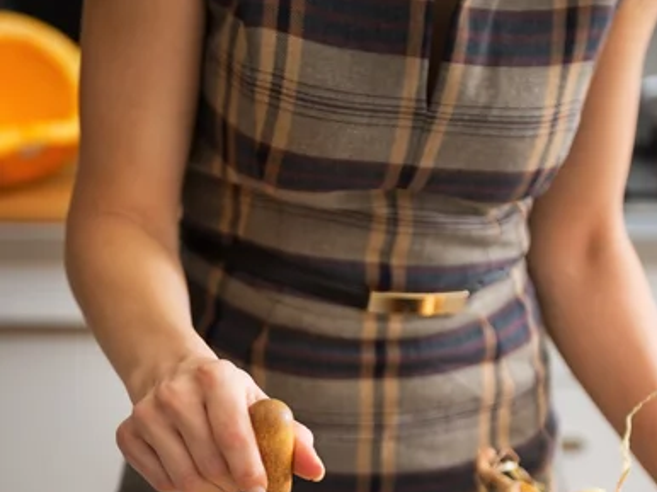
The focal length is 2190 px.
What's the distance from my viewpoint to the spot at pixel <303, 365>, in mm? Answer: The camera is 1689 mm from the spot at pixel <303, 365>.
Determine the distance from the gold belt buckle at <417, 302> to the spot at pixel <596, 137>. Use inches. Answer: Somewhere around 7.7 in.
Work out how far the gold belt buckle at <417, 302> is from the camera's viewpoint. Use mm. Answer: About 1683 mm.
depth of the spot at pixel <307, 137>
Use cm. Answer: Around 158.5 cm.
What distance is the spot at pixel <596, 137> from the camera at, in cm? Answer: I'd estimate 171.9 cm.
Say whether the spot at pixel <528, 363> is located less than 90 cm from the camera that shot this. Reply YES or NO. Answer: NO
